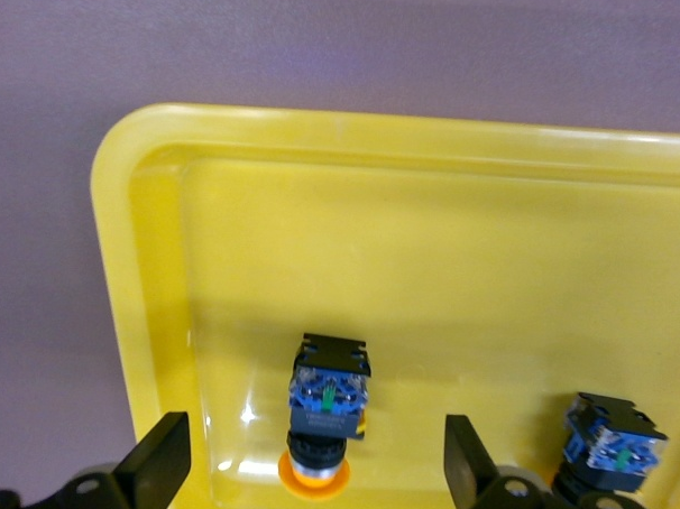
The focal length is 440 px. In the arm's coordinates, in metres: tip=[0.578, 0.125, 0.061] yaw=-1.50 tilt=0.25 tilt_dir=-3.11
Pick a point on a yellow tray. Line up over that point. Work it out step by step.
Yellow tray: at (516, 268)
Going straight down, the gripper lands at: (326, 372)
Offset right in the picture ≈ 0.090 m
Offset up in the picture ≈ 0.040 m
Picture right, in the arm's axes = (cos(yaw), sin(yaw)) = (cos(-1.50), sin(-1.50)) = (0.071, -0.997)
Picture up, in the arm's axes = (-sin(yaw), cos(yaw)) = (0.997, 0.071)
Move = offset right × picture right + offset up × picture up = 0.090 × (0.071, -0.997) + 0.040 × (0.997, 0.071) = (0.046, -0.087) m
Target = tip + move = (0.578, 0.125) + (0.046, -0.087) = (0.624, 0.038) m
Distance to move = √(0.046² + (-0.087)²) = 0.098 m
Lined up already (within 0.02 m)? 0.098 ≥ 0.02, so no
